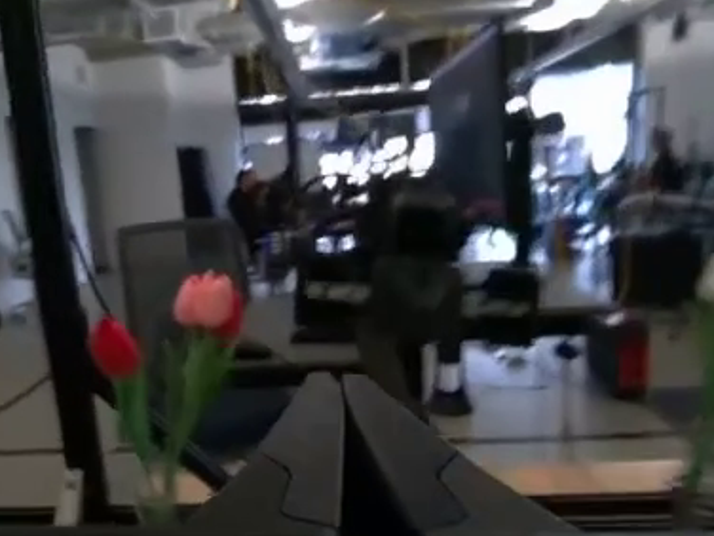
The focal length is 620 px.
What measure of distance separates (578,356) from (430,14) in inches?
117.66

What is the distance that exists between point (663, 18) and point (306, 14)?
267.8cm

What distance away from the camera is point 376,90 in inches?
199.62

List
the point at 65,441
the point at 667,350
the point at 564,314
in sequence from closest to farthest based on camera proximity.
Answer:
the point at 65,441
the point at 564,314
the point at 667,350

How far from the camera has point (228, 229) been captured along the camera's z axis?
2.144 m

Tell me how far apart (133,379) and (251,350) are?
72.1 cm

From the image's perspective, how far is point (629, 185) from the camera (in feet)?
16.532

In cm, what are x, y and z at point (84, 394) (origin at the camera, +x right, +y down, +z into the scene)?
(-30.6, 14.2, 65.6)

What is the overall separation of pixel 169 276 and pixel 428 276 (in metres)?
1.697

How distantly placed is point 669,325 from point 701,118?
1.614 meters

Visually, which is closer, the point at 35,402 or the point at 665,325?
the point at 35,402

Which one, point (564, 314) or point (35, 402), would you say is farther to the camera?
point (35, 402)

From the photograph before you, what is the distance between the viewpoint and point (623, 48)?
16.544ft

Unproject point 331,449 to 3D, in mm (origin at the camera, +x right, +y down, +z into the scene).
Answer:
(-3, 22, 76)

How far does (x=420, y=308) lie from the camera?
17.43 inches

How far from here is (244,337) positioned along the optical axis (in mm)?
1239

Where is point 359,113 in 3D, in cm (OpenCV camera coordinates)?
(0.0, -122.9, 502.8)

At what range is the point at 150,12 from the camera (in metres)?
4.672

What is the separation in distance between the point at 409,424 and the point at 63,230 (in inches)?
25.03

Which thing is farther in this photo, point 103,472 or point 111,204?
point 111,204

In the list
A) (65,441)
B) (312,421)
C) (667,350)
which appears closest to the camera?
(312,421)

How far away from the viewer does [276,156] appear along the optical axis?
5051 millimetres

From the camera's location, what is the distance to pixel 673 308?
475.1 centimetres
